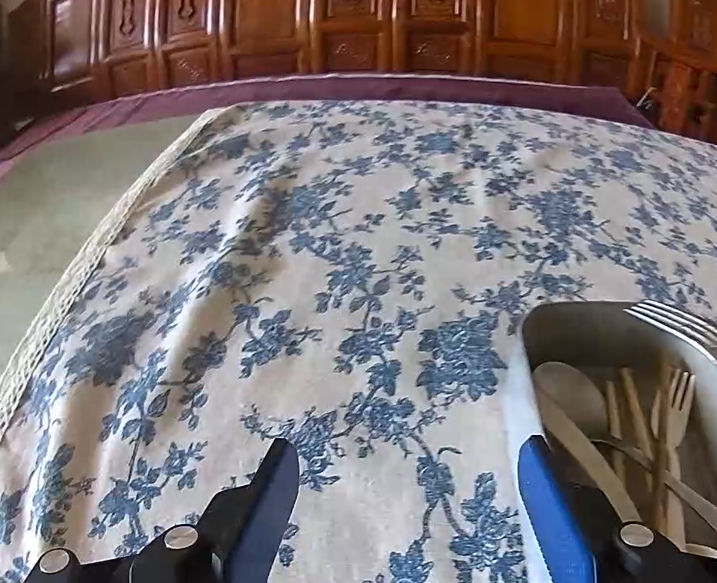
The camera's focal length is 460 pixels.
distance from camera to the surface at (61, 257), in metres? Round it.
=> 0.37
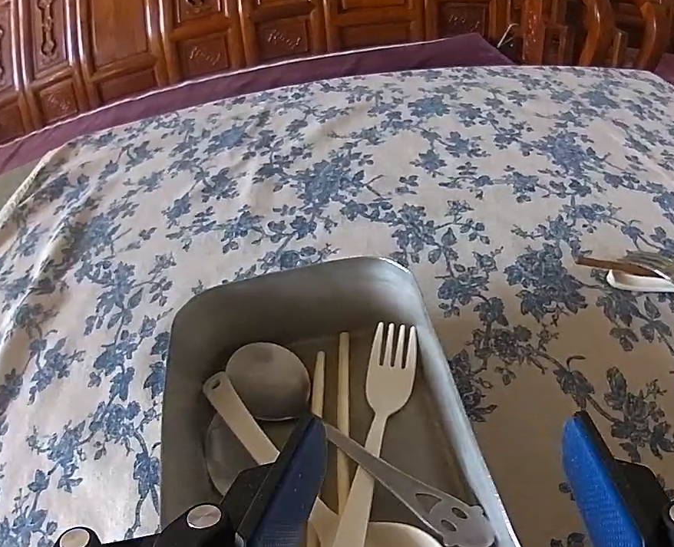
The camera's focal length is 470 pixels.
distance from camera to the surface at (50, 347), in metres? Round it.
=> 0.30
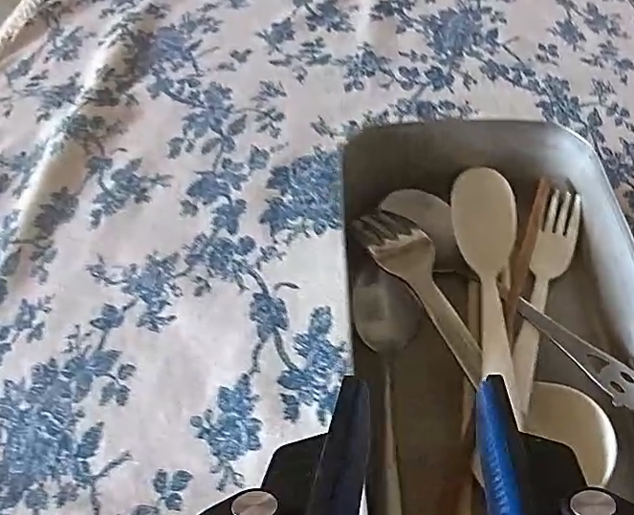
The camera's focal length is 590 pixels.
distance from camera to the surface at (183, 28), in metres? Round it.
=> 0.45
